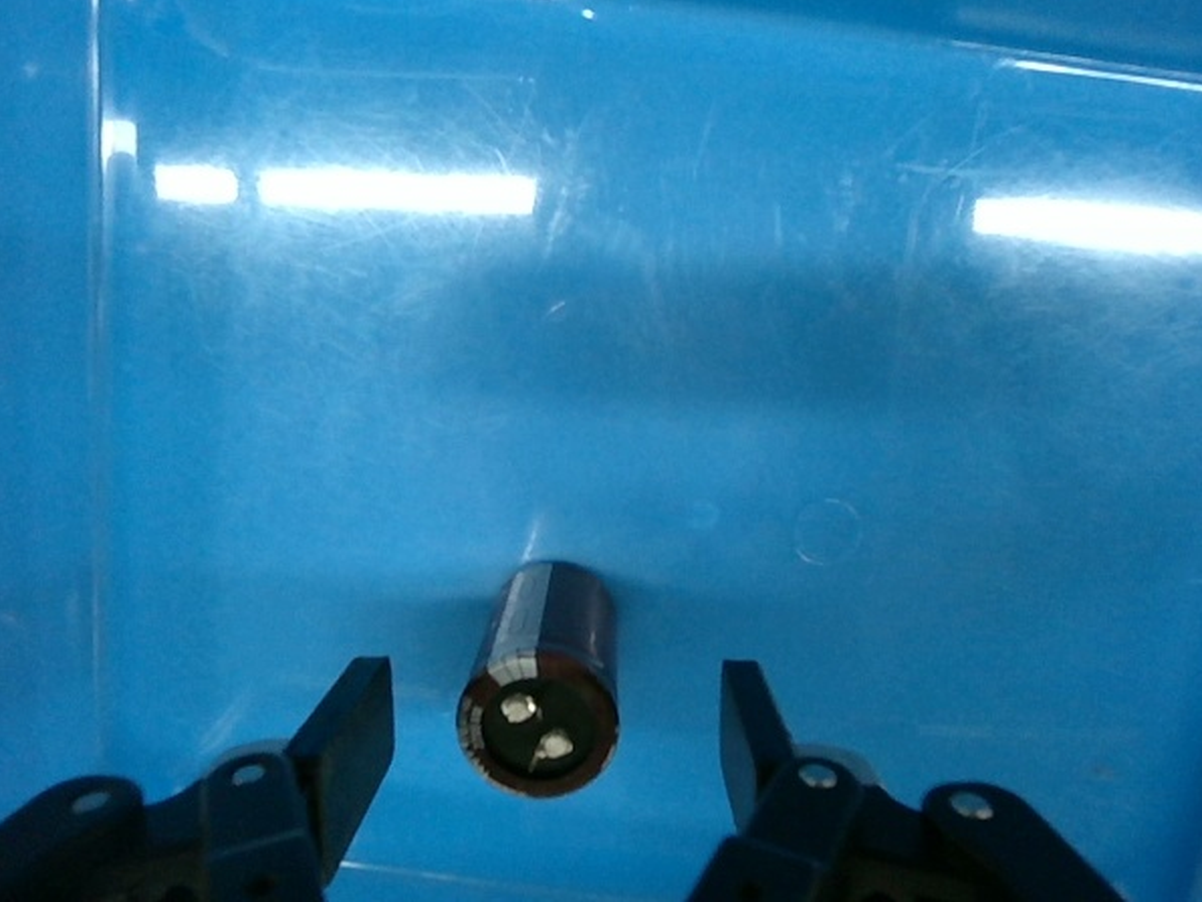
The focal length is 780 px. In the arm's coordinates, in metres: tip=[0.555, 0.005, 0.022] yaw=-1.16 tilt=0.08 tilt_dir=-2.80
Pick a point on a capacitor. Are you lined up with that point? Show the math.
Capacitor: at (543, 677)
Going straight down, the gripper lands at: (554, 722)
Gap right in the picture ≈ 0.001 m
Gap up in the picture ≈ 0.022 m
Picture right, in the arm's axes = (cos(yaw), sin(yaw)) = (cos(-1.16), sin(-1.16)) = (0.399, -0.917)
Picture up, in the arm's axes = (-sin(yaw), cos(yaw)) = (0.917, 0.399)
Move = gap right × picture right + gap up × picture up = 0.001 × (0.399, -0.917) + 0.022 × (0.917, 0.399) = (0.021, 0.008) m
New position = tip + move = (0.555, 0.005) + (0.021, 0.008) = (0.576, 0.013) m
Length of the move = √(0.021² + 0.008²) = 0.022 m
Lined up (within 0.02 m)? 0.022 ≥ 0.02, so no
